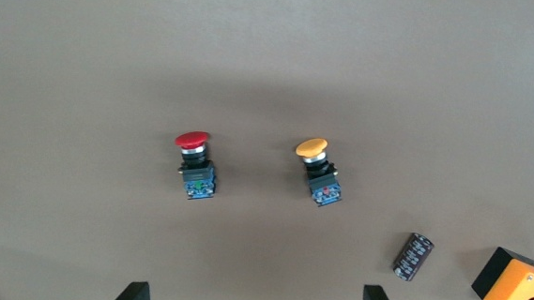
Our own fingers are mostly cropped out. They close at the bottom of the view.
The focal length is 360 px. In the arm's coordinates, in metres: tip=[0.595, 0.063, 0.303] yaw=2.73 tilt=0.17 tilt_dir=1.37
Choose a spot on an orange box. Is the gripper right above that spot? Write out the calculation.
Orange box: pixel (520, 289)
Spot straight below the gripper: (263, 142)
Offset right in the picture ≈ 0.326 m
Offset up in the picture ≈ -0.189 m
Picture right, in the arm's axes = (cos(yaw), sin(yaw)) = (cos(2.73), sin(2.73)) = (-0.916, 0.400)
Picture up, in the arm's axes = (-sin(yaw), cos(yaw)) = (-0.400, -0.916)
Move = offset right * picture right + offset up * picture up = 0.326 * (-0.916, 0.400) + (-0.189) * (-0.400, -0.916) = (-0.223, 0.304) m
Goal = tip + move = (0.595, 0.063) + (-0.223, 0.304) = (0.372, 0.367) m
Length of the move = sqrt((-0.223)^2 + 0.304^2) = 0.377 m
Lined up (within 0.02 m)? 0.377 >= 0.02, so no
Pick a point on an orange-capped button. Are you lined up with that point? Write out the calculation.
Orange-capped button: pixel (317, 171)
Spot straight below the gripper: (263, 142)
Offset right in the picture ≈ 0.065 m
Offset up in the picture ≈ -0.033 m
Picture right, in the arm's axes = (cos(yaw), sin(yaw)) = (cos(2.73), sin(2.73)) = (-0.916, 0.400)
Picture up, in the arm's axes = (-sin(yaw), cos(yaw)) = (-0.400, -0.916)
Move = offset right * picture right + offset up * picture up = 0.065 * (-0.916, 0.400) + (-0.033) * (-0.400, -0.916) = (-0.046, 0.056) m
Goal = tip + move = (0.595, 0.063) + (-0.046, 0.056) = (0.549, 0.119) m
Length of the move = sqrt((-0.046)^2 + 0.056^2) = 0.072 m
Lined up (within 0.02 m)? 0.072 >= 0.02, so no
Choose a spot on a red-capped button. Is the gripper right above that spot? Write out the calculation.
Red-capped button: pixel (195, 165)
Spot straight below the gripper: (263, 142)
Offset right in the picture ≈ -0.083 m
Offset up in the picture ≈ -0.023 m
Picture right, in the arm's axes = (cos(yaw), sin(yaw)) = (cos(2.73), sin(2.73)) = (-0.916, 0.400)
Picture up, in the arm's axes = (-sin(yaw), cos(yaw)) = (-0.400, -0.916)
Move = offset right * picture right + offset up * picture up = -0.083 * (-0.916, 0.400) + (-0.023) * (-0.400, -0.916) = (0.085, -0.012) m
Goal = tip + move = (0.595, 0.063) + (0.085, -0.012) = (0.680, 0.051) m
Length of the move = sqrt(0.085^2 + (-0.012)^2) = 0.086 m
Lined up (within 0.02 m)? 0.086 >= 0.02, so no
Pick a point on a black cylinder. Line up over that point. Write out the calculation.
Black cylinder: pixel (412, 256)
Spot straight below the gripper: (263, 142)
Offset right in the picture ≈ 0.197 m
Offset up in the picture ≈ -0.159 m
Picture right, in the arm's axes = (cos(yaw), sin(yaw)) = (cos(2.73), sin(2.73)) = (-0.916, 0.400)
Picture up, in the arm's axes = (-sin(yaw), cos(yaw)) = (-0.400, -0.916)
Move = offset right * picture right + offset up * picture up = 0.197 * (-0.916, 0.400) + (-0.159) * (-0.400, -0.916) = (-0.117, 0.224) m
Goal = tip + move = (0.595, 0.063) + (-0.117, 0.224) = (0.478, 0.287) m
Length of the move = sqrt((-0.117)^2 + 0.224^2) = 0.253 m
Lined up already (within 0.02 m)? 0.253 >= 0.02, so no
